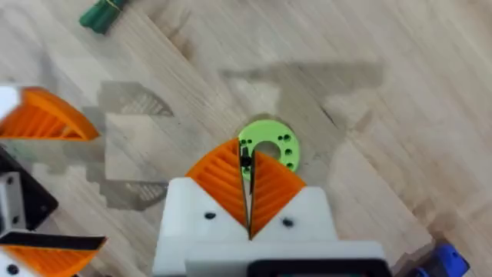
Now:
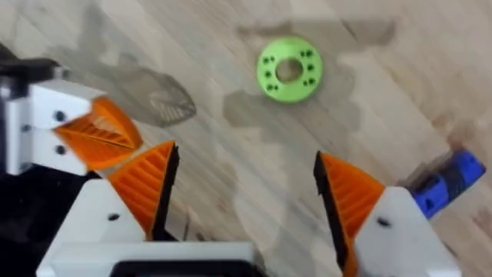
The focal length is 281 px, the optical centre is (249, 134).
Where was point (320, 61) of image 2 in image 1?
[298, 145]
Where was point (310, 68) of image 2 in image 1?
[287, 151]
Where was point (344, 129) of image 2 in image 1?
hidden
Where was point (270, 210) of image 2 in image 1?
out of view
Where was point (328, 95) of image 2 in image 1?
[306, 178]
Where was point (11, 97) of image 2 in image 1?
out of view
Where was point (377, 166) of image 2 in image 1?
hidden
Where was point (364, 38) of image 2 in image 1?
[341, 124]
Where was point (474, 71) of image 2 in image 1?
[451, 162]
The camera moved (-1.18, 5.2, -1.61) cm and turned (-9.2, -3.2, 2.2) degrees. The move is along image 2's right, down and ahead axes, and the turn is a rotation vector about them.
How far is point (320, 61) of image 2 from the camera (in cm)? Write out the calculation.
Match in image 1: (298, 145)
Lens distortion: small
With the camera's turn undone = (298, 145) rotated by (9.2, 3.2, -2.2) degrees = (314, 97)
Shift in y = 97 − 61 = 36 px
Pixels from centre = 97 − 134 = -37 px
Depth = (focal length × move down − pixels from centre × move ahead) / shift = (281 × 5.2 − (-37) × (-1.61)) / 36 = (1461.2 − 59.57) / 36 = 1401.63 / 36 = 38.9 cm
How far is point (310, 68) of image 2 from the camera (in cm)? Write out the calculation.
Match in image 1: (287, 151)
Lens distortion: small
With the camera's turn undone = (287, 151) rotated by (9.2, 3.2, -2.2) degrees = (303, 104)
Shift in y = 104 − 68 = 36 px
Pixels from centre = 104 − 134 = -30 px
Depth = (focal length × move down − pixels from centre × move ahead) / shift = (281 × 5.2 − (-30) × (-1.61)) / 36 = (1461.2 − 48.3) / 36 = 1412.9 / 36 = 39.2 cm
